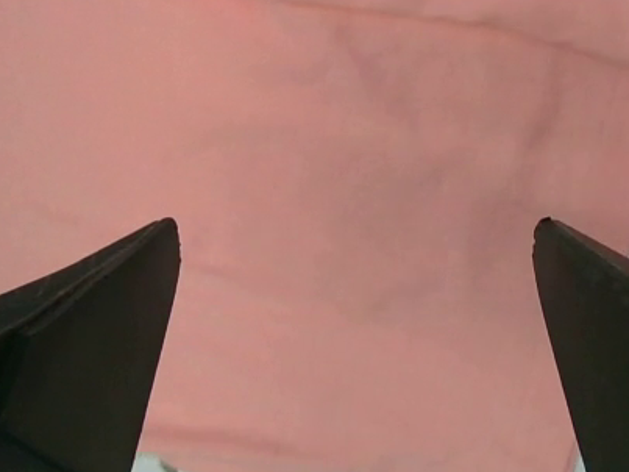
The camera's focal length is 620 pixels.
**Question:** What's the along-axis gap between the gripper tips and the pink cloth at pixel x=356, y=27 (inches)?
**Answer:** Something like 5.4 in.

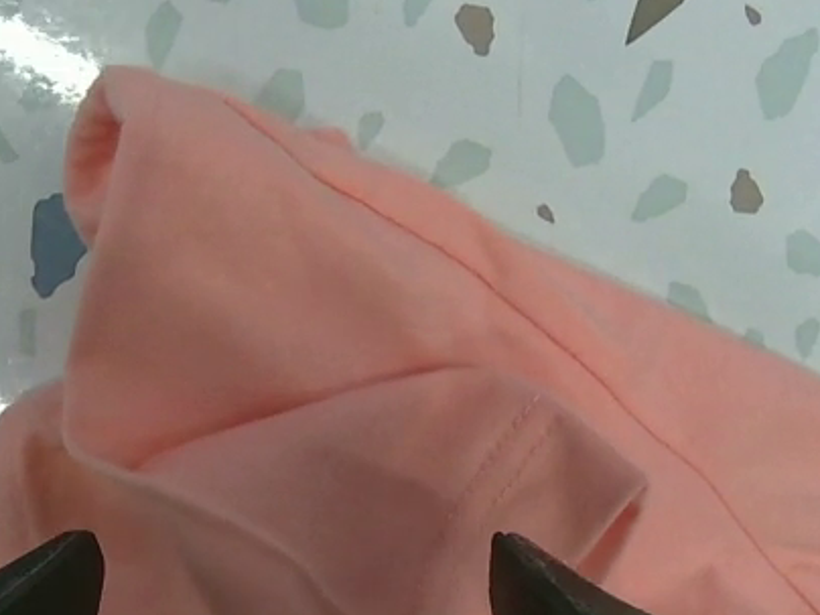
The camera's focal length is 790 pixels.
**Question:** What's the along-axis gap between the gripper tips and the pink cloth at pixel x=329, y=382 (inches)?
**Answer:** Something like 1.6 in.

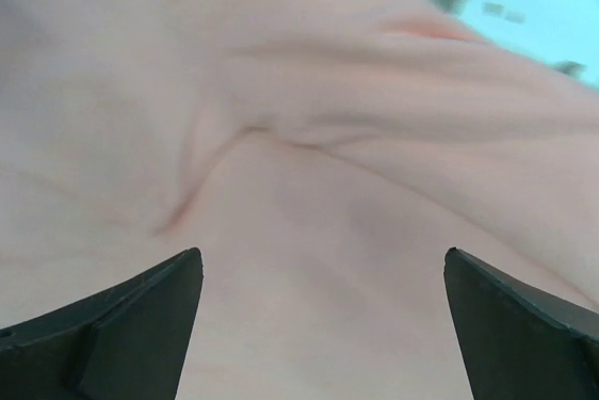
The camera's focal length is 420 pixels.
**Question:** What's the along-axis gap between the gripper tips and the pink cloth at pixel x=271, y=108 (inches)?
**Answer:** Something like 4.4 in.

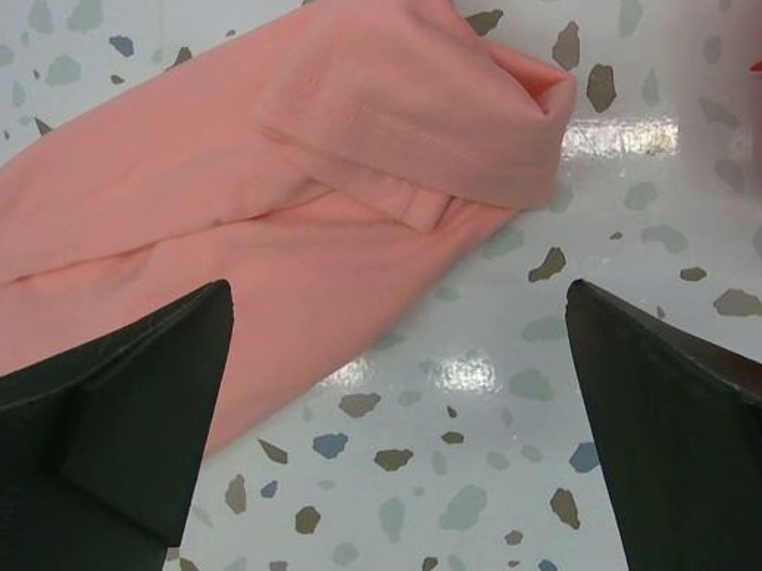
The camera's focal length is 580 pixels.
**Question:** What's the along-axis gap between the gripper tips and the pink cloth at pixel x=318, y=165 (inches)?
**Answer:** Something like 4.0 in.

